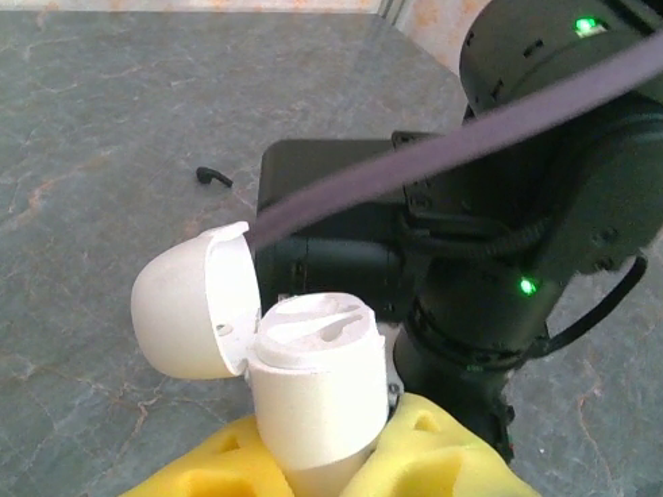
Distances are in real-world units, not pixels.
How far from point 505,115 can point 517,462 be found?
31.3 cm

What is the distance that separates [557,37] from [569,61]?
0.037ft

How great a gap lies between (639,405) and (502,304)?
1.119 ft

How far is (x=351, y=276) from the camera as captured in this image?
0.190 metres

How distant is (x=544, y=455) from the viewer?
38.4 centimetres

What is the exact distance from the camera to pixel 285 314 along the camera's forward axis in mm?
85

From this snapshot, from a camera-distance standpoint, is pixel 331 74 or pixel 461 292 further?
pixel 331 74

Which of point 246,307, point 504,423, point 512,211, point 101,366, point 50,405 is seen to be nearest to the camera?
point 246,307

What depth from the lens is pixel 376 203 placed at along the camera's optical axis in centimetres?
17.6

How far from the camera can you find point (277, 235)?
16.8 cm

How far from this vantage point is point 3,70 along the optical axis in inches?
18.27

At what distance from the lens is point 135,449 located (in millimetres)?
287

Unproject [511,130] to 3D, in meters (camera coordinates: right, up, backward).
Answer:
(0.044, 0.029, -0.130)

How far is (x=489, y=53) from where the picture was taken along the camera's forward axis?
0.560 ft

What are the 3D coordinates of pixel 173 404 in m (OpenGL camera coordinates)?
(-0.094, -0.093, -0.312)

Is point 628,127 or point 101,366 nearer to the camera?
point 628,127

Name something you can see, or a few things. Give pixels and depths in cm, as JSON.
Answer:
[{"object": "white charging case", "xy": [300, 390], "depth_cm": 7.1}]

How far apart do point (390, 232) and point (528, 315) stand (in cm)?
6.5
